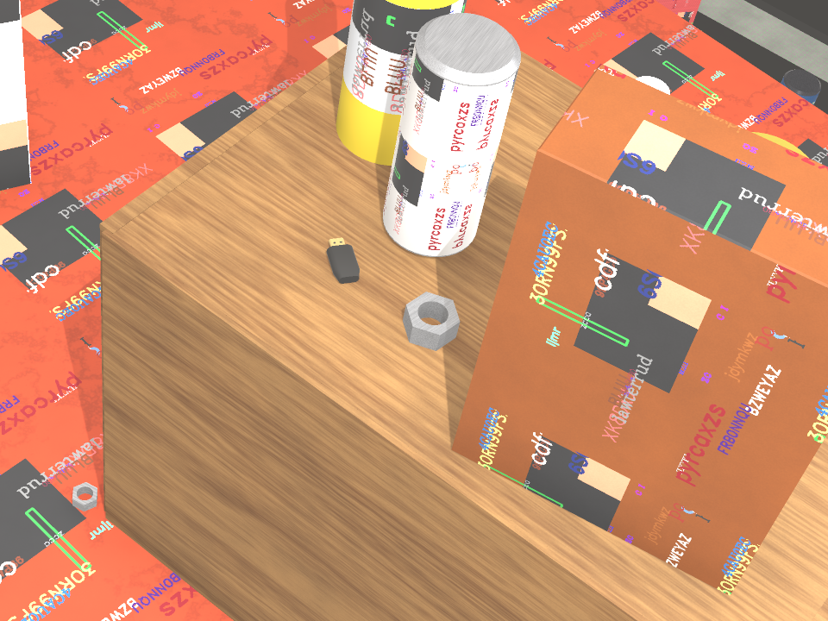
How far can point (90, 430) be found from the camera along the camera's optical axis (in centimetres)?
108.9

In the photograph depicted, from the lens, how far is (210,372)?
33.16 inches

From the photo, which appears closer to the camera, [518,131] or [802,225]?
[802,225]

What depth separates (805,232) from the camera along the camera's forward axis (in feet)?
1.978

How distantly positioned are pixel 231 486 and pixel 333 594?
0.087 m

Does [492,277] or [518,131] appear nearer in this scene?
[492,277]

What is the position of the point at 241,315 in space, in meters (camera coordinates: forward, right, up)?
(0.807, -0.090, -0.002)

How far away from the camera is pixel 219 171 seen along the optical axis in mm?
870

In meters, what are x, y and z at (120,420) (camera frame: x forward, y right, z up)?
(0.946, -0.179, -0.067)

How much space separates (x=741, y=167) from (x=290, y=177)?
0.324 metres

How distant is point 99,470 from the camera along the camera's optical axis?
106.9 cm

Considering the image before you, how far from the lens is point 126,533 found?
3.408 feet

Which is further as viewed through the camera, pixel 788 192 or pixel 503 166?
pixel 503 166

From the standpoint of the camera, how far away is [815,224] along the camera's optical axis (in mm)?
607

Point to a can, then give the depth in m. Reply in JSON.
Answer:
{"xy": [449, 132], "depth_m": 0.775}

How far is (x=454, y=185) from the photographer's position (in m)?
0.805

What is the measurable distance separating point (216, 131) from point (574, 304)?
0.694m

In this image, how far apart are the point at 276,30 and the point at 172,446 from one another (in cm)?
57.3
